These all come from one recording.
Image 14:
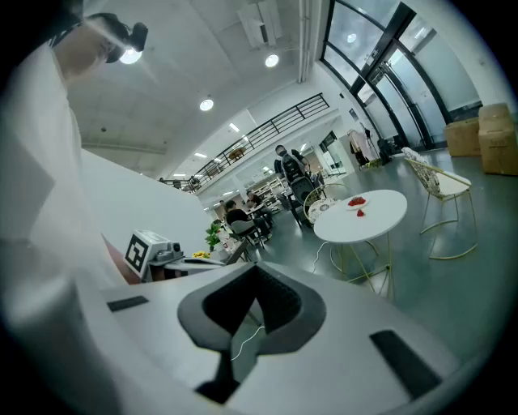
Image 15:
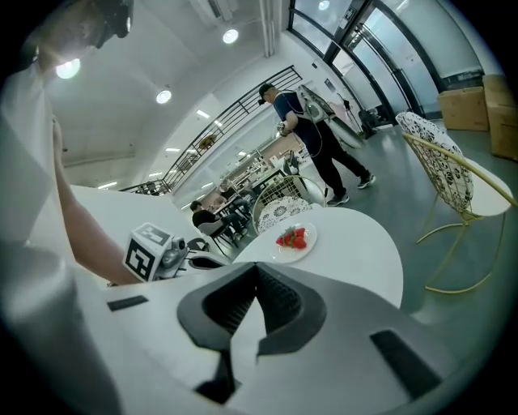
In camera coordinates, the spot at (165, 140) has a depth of 4.31 m.
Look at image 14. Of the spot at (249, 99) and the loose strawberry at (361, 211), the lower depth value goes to the loose strawberry at (361, 211).
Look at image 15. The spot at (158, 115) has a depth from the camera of 3.39 m.
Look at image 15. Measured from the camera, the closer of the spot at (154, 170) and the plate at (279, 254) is the plate at (279, 254).
